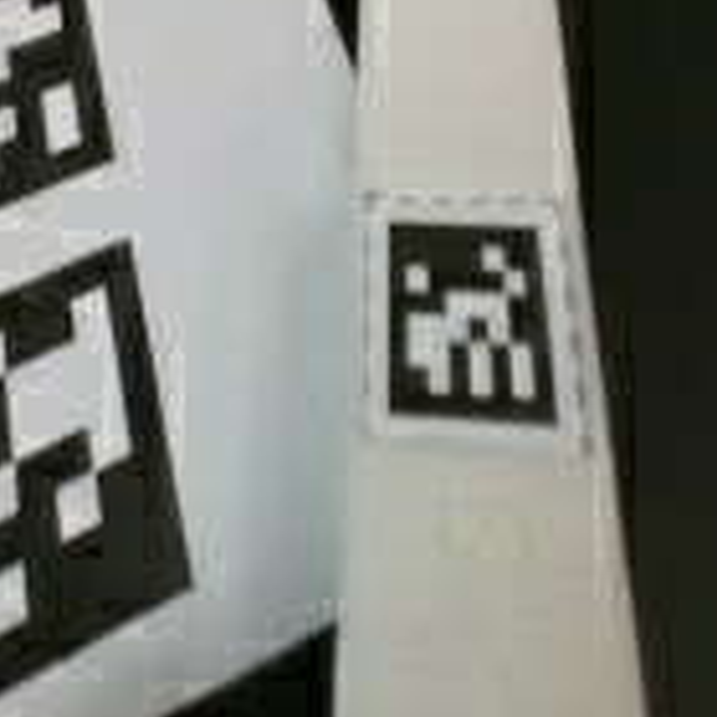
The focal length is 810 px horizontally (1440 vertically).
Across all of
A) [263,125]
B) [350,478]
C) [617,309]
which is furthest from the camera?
[263,125]

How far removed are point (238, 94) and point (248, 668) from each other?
0.258 ft

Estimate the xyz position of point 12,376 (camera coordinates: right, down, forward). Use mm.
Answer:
(-60, 2, 137)

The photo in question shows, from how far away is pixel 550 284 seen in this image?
0.345 ft

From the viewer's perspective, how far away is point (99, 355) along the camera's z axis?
0.456ft

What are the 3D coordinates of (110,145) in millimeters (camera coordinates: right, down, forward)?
(-50, -24, 162)

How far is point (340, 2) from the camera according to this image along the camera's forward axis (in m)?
0.183

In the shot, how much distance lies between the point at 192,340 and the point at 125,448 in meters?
0.017

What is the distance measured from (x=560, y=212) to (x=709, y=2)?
92mm

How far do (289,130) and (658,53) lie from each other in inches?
3.05

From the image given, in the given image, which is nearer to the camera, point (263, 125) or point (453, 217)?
point (453, 217)

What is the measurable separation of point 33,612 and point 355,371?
56 millimetres

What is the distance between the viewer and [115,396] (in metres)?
0.135

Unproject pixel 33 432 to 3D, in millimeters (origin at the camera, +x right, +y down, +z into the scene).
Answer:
(-54, 7, 132)

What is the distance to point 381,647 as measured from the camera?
83 millimetres

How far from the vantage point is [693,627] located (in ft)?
0.389

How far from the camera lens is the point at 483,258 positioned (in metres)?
0.107

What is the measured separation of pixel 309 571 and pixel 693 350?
0.227 feet

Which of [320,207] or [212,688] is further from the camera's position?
[320,207]

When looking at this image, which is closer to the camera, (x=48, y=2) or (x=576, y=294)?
(x=576, y=294)

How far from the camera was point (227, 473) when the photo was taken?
12.9cm

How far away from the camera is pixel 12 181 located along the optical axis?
15.8 centimetres

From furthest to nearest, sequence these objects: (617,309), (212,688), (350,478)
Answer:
1. (617,309)
2. (212,688)
3. (350,478)
